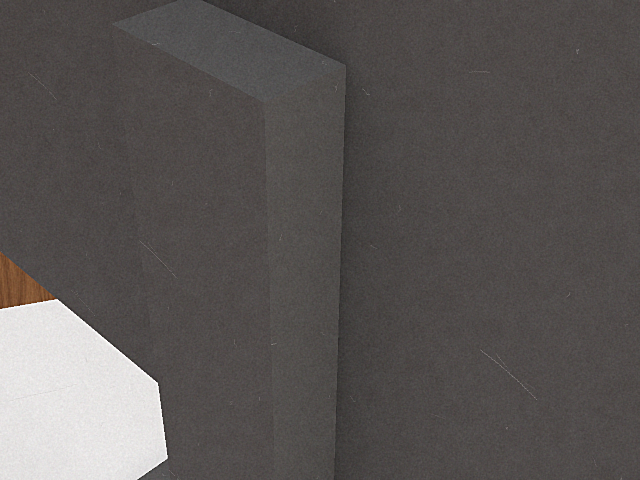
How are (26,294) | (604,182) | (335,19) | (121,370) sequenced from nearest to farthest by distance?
1. (604,182)
2. (335,19)
3. (121,370)
4. (26,294)

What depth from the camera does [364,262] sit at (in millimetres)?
244

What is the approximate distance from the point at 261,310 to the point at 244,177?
38mm

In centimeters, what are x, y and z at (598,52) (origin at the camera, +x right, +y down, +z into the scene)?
(4.9, -3.3, 16.8)

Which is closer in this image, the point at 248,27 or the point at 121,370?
the point at 248,27

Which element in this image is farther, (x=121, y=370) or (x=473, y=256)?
(x=121, y=370)

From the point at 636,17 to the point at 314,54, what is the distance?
80mm

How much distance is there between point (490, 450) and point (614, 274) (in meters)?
0.07

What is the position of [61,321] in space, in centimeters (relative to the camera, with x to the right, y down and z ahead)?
(-15.3, 4.8, 56.2)

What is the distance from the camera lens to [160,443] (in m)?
0.49

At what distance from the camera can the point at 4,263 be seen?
1.82 meters

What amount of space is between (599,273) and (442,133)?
44mm

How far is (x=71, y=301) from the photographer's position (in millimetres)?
402

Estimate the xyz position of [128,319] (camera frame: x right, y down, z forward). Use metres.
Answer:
(-0.074, 0.031, 0.367)

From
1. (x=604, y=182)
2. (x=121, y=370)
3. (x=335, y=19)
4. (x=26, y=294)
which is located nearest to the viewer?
(x=604, y=182)

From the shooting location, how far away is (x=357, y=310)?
255 mm

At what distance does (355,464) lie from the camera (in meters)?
0.29

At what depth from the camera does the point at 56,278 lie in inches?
15.88

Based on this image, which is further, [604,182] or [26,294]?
[26,294]

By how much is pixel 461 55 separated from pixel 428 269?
57 mm

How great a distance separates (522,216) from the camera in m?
0.20

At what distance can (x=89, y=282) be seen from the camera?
37.9 centimetres

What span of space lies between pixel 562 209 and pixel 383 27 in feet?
0.18
